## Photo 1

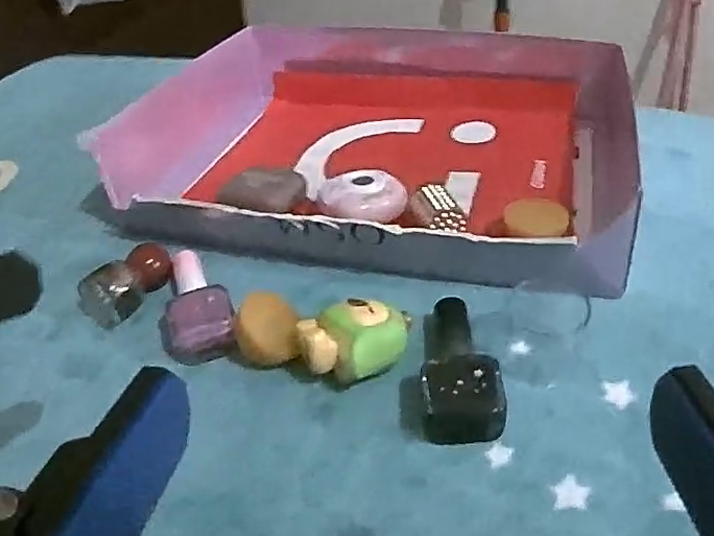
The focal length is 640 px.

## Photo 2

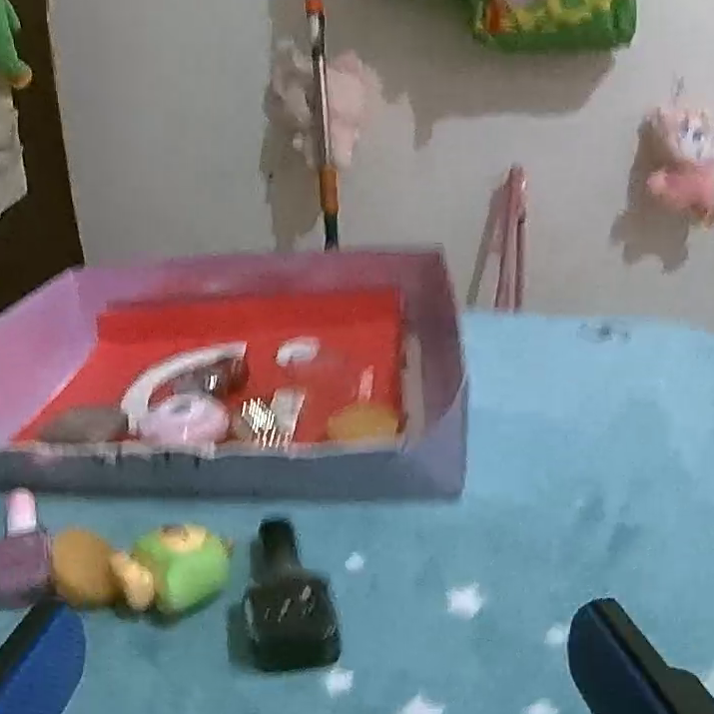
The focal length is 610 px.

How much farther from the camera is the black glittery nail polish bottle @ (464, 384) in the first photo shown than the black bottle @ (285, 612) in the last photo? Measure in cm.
3.6 centimeters
